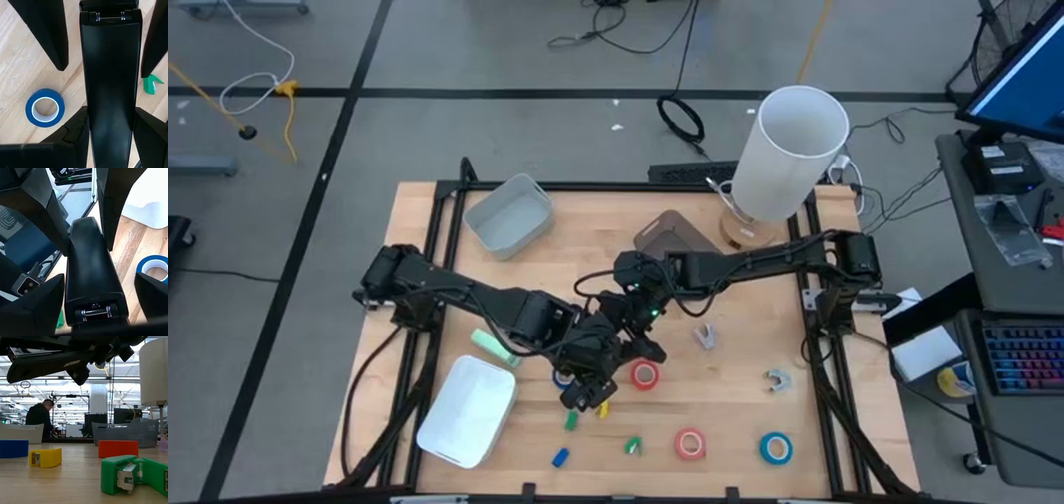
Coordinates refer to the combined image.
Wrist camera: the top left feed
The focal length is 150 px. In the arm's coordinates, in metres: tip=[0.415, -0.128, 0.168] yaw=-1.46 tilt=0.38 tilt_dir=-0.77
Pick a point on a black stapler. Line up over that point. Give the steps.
Black stapler: pixel (108, 70)
Spot straight below the gripper: (109, 111)
Offset right in the picture: about -0.013 m
Offset up in the picture: about 0.030 m
Picture right, in the arm's axes = (cos(yaw), sin(yaw)) = (cos(-1.46), sin(-1.46)) = (0.111, -0.994)
Picture up, in the arm's axes = (-sin(yaw), cos(yaw)) = (0.994, 0.111)
Move = offset right * picture right + offset up * picture up = -0.013 * (0.111, -0.994) + 0.030 * (0.994, 0.111) = (0.028, 0.016) m
New position = tip + move = (0.415, -0.128) + (0.028, 0.016) = (0.443, -0.112) m
Length of the move = sqrt(0.028^2 + 0.016^2) = 0.032 m
Lined up before the move (within 0.02 m)? 0.032 >= 0.02, so no
